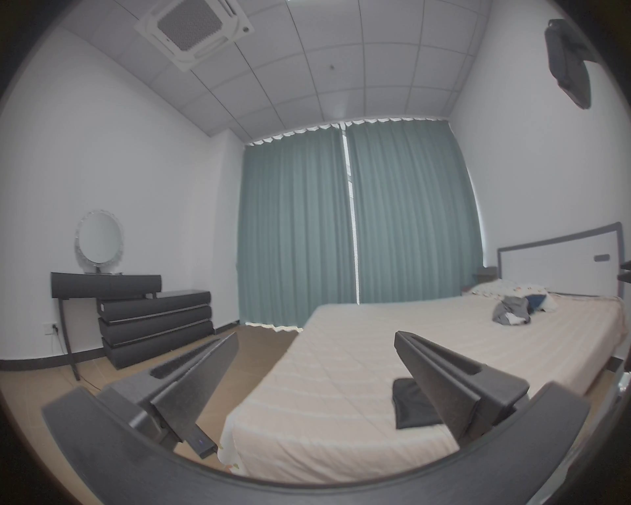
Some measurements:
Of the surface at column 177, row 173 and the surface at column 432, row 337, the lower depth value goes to the surface at column 432, row 337.
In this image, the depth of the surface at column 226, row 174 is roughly 2.13 meters.
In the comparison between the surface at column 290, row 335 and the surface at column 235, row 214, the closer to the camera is the surface at column 290, row 335.
